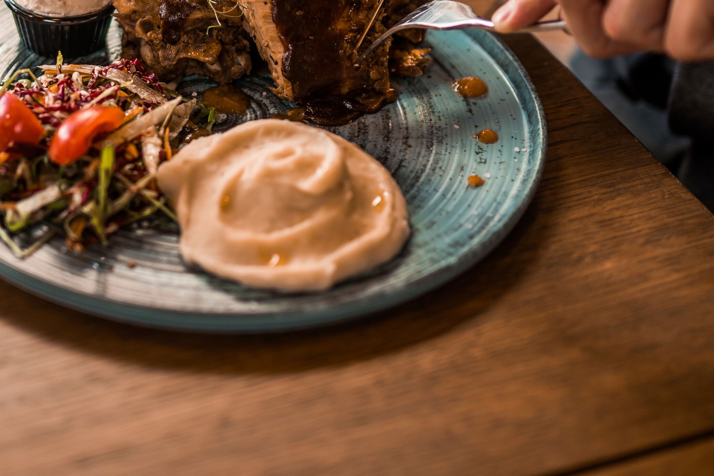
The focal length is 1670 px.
* **viewer distance to the silver fork:** 72.8 centimetres
